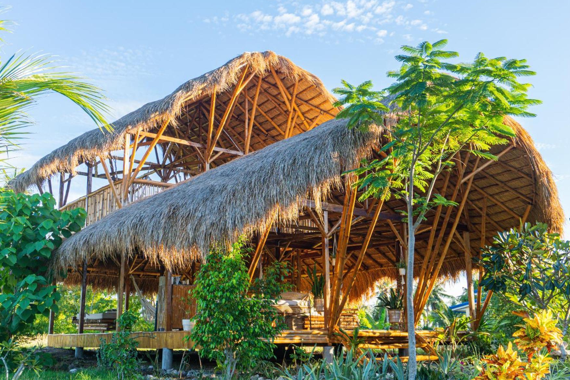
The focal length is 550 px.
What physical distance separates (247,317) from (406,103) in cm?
287

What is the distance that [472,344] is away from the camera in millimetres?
8489

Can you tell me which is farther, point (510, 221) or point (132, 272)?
point (132, 272)

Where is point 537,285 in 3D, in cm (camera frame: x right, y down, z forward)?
(304, 115, 668)

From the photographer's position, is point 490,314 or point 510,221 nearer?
point 510,221

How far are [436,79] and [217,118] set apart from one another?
882 cm

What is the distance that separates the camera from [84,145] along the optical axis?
1074 cm

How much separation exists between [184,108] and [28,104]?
10.4 meters

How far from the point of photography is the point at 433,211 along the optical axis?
31.7ft

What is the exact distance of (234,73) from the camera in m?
10.9

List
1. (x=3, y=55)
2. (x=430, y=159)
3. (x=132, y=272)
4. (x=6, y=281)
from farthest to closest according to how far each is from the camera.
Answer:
(x=132, y=272) > (x=6, y=281) > (x=430, y=159) > (x=3, y=55)

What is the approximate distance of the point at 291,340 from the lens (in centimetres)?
692

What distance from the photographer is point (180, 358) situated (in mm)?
9613

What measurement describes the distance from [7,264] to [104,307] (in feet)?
40.1

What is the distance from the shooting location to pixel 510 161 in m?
8.04

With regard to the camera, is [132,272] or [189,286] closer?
[189,286]

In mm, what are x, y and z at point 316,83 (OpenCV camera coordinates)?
(670, -2280, 11763)

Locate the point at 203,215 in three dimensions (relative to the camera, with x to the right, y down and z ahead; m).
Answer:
(-1.01, 0.31, 6.75)

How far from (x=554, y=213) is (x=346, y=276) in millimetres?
5342

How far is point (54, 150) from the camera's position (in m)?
11.8

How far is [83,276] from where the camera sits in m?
9.23

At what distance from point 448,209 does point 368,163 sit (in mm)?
2332

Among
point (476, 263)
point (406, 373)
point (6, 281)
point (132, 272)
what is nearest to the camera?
point (406, 373)
